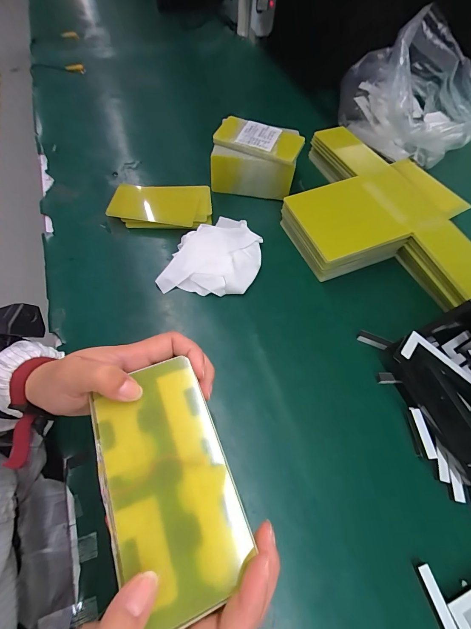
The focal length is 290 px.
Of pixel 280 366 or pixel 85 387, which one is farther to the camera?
pixel 280 366

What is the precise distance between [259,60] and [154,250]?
0.650 m

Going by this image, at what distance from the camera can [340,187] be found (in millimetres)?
471

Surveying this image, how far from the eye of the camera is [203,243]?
1.424 feet

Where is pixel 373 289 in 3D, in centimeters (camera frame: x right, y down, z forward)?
(21.2, -3.9, 44.7)

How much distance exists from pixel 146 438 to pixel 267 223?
1.274ft

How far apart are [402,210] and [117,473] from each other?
0.581 meters

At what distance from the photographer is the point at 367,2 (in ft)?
2.519

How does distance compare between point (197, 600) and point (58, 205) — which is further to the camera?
point (58, 205)

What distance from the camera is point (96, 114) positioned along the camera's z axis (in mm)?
613

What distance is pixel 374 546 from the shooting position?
0.930ft

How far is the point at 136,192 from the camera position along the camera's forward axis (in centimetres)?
47.6

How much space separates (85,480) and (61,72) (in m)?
0.844

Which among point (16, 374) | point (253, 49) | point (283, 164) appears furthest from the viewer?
point (253, 49)

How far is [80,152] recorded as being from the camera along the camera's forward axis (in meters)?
0.548

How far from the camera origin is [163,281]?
412 millimetres

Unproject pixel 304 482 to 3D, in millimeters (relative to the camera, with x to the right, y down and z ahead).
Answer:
(73, 178, 309)

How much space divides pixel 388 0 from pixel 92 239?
3.327ft

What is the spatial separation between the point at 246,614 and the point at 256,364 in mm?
243

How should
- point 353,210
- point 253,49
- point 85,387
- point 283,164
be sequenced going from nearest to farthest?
point 85,387 < point 283,164 < point 353,210 < point 253,49

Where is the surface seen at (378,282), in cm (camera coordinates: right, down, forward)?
(22.3, -4.9, 45.4)

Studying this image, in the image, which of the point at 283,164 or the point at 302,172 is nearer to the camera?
the point at 283,164

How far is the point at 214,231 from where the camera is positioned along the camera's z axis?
453 millimetres
